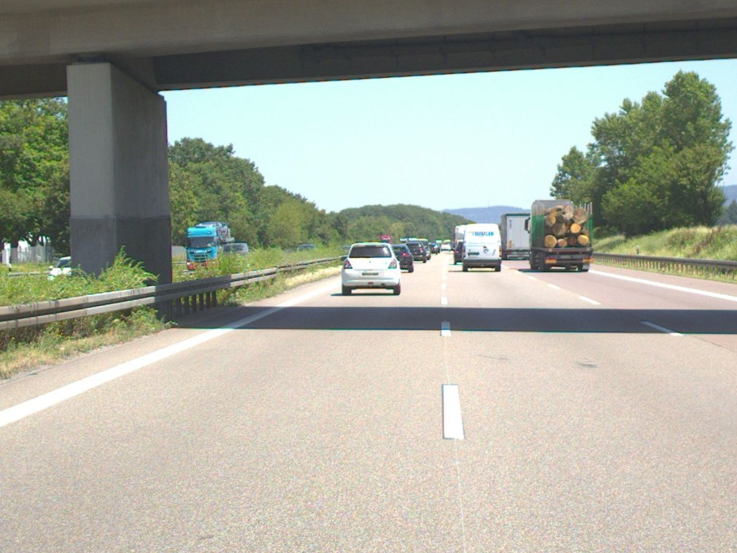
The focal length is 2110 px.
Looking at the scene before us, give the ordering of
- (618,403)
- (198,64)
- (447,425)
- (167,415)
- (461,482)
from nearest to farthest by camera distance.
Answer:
(461,482), (447,425), (167,415), (618,403), (198,64)

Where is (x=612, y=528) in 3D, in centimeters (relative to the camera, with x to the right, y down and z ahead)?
(130, 133, 1124)

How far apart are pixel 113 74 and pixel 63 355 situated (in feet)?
48.2

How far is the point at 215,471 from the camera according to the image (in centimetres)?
1431

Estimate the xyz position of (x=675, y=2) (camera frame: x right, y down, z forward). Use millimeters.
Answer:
(5373, -4760, 36901)

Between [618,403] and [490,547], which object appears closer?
[490,547]

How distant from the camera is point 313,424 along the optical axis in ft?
58.9

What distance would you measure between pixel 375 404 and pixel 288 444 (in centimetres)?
392

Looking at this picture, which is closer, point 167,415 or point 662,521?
point 662,521

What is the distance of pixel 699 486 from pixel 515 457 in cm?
203

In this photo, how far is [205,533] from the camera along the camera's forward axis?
36.2 ft

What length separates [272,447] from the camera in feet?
51.8

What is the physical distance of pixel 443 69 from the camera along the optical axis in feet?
149

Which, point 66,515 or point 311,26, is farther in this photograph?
point 311,26

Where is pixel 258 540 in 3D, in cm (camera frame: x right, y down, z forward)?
(-56, 135, 1086)

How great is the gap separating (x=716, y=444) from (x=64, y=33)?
27493 millimetres

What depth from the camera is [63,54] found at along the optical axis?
41469mm

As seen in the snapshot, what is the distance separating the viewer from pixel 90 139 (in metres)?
41.2

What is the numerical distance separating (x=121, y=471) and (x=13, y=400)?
7.12 meters

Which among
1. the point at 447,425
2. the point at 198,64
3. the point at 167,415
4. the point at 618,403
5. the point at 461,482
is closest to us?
the point at 461,482

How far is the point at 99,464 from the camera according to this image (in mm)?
14784

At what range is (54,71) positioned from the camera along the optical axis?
161ft

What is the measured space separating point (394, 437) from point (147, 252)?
85.4ft
